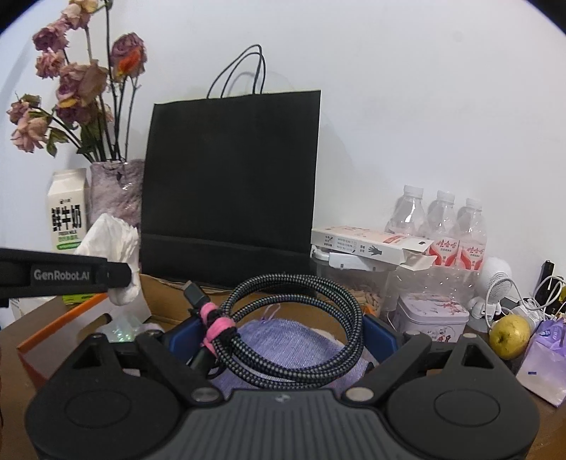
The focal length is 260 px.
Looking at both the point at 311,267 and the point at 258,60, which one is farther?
the point at 258,60

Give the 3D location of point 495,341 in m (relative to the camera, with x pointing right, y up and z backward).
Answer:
(0.319, -0.131, -0.286)

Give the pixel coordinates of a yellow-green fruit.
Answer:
[509,335]

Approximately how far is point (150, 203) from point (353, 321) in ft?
1.08

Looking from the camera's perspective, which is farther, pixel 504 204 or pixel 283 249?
pixel 504 204

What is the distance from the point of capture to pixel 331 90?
36.7 centimetres

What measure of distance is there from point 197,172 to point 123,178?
12.8cm

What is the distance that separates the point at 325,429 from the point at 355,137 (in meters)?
0.42

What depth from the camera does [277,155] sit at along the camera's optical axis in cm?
29.7

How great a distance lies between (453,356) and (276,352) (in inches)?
6.38

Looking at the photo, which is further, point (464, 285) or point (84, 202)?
point (464, 285)

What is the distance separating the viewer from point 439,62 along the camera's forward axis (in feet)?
1.04

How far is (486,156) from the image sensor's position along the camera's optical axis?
352mm

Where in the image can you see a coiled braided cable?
(289, 325)

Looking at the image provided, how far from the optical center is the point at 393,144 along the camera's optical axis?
1.244 ft

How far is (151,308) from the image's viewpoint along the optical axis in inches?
13.98

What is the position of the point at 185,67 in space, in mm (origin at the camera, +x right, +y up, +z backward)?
(-187, 354, -379)

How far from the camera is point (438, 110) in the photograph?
34.8 cm

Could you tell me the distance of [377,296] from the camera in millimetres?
345
